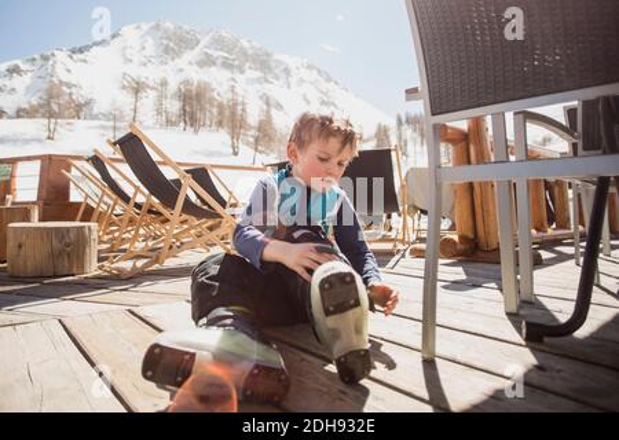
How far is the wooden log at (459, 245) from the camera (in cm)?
315.8
